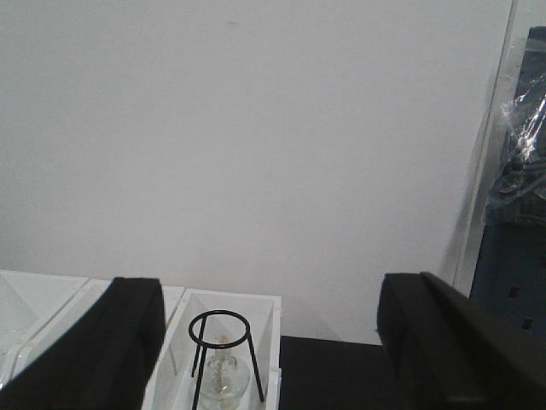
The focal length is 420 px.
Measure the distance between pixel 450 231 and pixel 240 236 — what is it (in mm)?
350

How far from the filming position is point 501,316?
27.45 inches

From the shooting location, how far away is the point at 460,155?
0.660 meters

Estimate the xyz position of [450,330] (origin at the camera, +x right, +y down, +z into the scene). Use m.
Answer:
(0.037, 0.029, 0.090)

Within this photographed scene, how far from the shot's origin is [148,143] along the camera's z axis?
26.87 inches

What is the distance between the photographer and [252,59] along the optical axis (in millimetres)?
638

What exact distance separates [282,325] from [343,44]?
1.605ft

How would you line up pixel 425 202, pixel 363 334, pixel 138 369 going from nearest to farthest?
pixel 138 369, pixel 425 202, pixel 363 334

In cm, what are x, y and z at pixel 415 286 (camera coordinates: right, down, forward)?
(3.5, 2.3, 10.5)

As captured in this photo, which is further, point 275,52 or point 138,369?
point 275,52

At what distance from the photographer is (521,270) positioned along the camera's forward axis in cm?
67.1

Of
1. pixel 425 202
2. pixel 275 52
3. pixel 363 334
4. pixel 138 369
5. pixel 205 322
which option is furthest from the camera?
pixel 363 334

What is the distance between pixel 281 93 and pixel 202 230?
26.5cm

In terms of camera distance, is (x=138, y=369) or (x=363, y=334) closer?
(x=138, y=369)

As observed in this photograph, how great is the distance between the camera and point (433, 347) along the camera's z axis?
84 mm

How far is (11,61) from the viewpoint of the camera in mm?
658

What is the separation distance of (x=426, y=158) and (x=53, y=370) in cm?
65.8

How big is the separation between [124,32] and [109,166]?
0.704ft

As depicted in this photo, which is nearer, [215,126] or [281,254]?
[215,126]

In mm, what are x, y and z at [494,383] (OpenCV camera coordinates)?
(38, 33, 73)

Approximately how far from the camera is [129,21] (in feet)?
2.078

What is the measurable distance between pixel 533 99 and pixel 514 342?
62.5 centimetres

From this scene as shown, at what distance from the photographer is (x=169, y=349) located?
555 mm
